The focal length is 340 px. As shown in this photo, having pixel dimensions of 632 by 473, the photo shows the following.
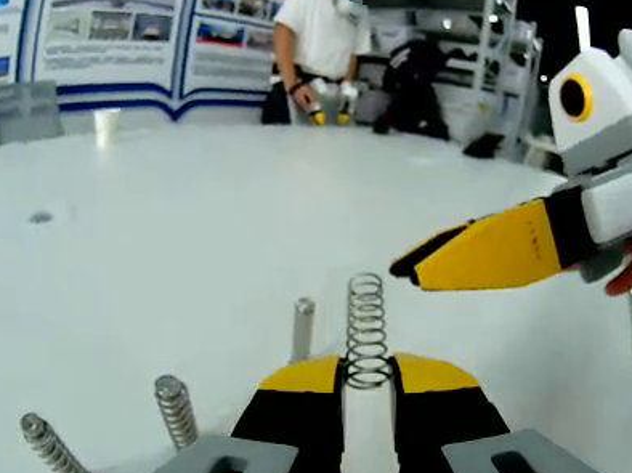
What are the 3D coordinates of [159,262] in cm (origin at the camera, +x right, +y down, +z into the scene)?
(-15.7, 2.9, 31.5)

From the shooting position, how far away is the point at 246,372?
0.697ft

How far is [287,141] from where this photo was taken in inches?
39.09

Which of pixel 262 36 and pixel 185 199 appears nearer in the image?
pixel 185 199

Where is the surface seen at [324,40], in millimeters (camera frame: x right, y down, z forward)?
(19, -838, 1295)

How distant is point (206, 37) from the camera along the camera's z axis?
1.94 m

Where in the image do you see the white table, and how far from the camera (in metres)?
(159,238), 0.357 metres

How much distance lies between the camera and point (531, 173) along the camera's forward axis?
111.2 cm

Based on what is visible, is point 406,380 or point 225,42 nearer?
point 406,380

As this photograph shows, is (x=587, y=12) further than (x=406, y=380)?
Yes

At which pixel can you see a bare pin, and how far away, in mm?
(303, 326), 196 mm

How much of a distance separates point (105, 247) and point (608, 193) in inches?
15.94

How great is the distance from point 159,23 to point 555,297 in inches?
91.31

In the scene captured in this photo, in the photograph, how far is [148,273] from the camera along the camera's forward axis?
294 mm

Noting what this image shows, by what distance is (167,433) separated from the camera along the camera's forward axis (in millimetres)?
157

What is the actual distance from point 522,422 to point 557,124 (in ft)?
0.65

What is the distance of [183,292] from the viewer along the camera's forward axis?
0.28 meters

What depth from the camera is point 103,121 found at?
673mm

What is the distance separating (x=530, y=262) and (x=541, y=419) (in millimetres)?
159
